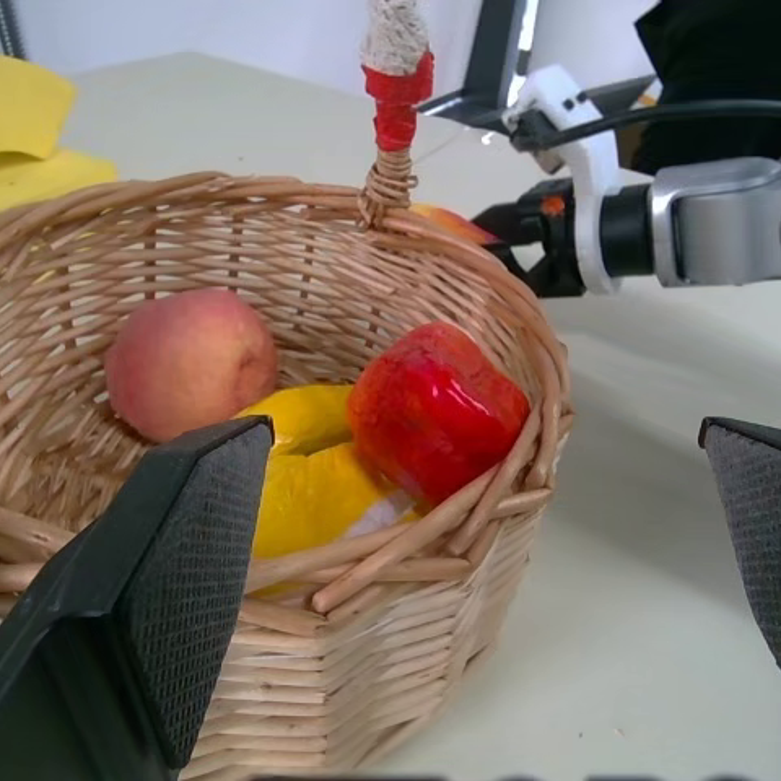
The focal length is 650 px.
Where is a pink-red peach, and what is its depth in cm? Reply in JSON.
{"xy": [192, 357], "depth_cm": 24.0}
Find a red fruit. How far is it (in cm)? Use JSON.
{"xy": [438, 415], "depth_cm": 18.4}
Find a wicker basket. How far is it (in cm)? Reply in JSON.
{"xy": [337, 671], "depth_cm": 14.3}
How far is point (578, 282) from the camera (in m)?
0.356
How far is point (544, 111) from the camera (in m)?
0.322
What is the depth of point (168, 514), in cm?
6.8
